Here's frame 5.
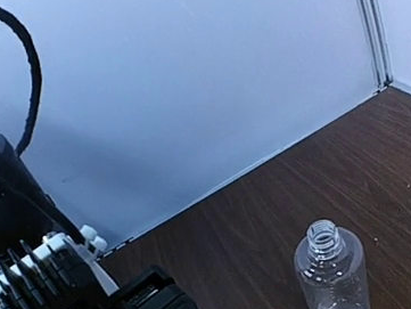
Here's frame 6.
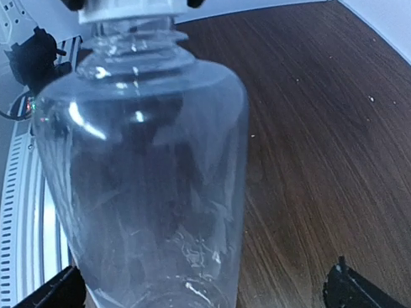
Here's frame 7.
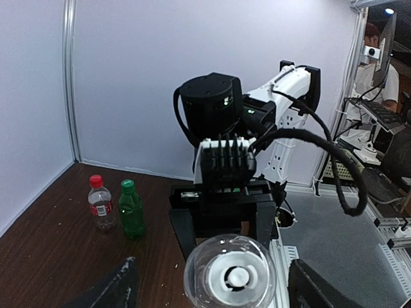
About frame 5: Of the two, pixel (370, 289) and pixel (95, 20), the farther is pixel (95, 20).
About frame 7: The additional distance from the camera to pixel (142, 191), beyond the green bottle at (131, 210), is 0.223 metres.
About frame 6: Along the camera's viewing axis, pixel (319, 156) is 0.388 metres out.
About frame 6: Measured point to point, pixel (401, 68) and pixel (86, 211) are 0.637 metres apart.
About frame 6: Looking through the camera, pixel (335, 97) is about 0.449 metres away.
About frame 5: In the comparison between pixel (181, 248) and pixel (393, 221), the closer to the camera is pixel (393, 221).
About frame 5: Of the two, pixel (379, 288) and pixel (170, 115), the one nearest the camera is pixel (379, 288).
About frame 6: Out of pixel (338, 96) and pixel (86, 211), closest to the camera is pixel (86, 211).
